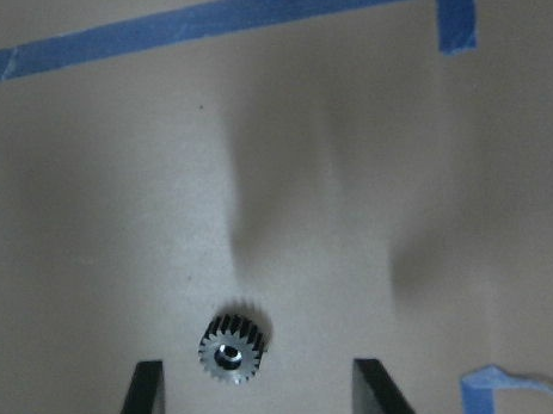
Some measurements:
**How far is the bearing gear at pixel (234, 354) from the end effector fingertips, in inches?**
approximately 1.4 inches

